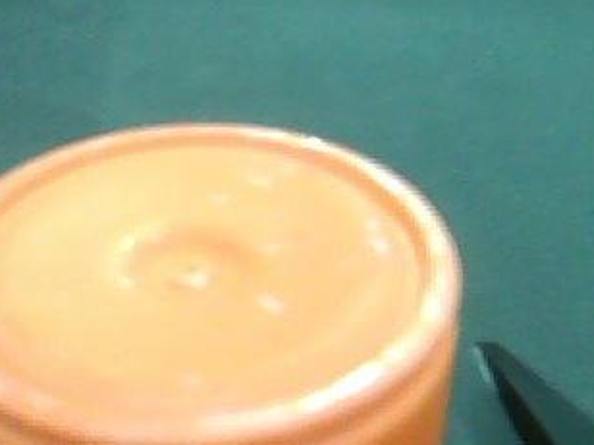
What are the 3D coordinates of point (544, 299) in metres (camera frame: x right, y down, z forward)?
(0.139, 0.043, 0.567)

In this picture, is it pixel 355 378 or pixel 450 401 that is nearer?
pixel 355 378

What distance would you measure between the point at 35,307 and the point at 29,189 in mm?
18

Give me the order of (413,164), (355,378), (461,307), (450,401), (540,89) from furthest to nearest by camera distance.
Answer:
(540,89) → (413,164) → (461,307) → (450,401) → (355,378)

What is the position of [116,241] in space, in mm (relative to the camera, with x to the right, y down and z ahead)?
(-17, 2, 88)

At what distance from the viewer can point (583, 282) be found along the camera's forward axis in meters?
0.582

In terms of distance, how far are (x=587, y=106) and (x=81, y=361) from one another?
0.734 meters

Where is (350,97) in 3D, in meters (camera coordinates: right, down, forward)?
(0.042, -0.098, 0.751)

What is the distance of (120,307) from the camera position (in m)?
0.081

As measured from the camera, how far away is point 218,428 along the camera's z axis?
7.1 cm

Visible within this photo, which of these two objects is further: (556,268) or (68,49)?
(68,49)

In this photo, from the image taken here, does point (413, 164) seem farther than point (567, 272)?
Yes

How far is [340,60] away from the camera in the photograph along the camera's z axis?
0.799m

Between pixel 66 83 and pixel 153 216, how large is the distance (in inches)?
26.47

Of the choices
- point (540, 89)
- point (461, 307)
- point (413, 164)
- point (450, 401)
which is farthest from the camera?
point (540, 89)

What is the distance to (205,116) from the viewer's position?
652 millimetres

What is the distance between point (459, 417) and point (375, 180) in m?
0.040

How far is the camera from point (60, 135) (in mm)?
656

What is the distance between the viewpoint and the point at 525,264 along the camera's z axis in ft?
1.943

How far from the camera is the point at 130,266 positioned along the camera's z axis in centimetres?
8.5

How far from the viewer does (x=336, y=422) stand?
0.074 m

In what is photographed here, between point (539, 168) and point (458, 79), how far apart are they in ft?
0.442

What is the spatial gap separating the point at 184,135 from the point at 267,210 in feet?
0.049
